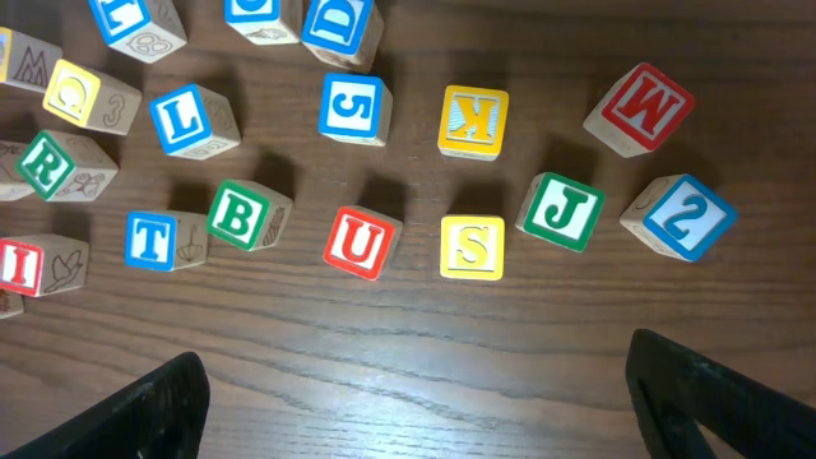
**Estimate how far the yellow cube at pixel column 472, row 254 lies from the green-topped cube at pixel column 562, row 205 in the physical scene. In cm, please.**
4.7

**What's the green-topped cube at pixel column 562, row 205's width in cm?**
3.3

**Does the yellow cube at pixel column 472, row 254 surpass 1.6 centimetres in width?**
Yep

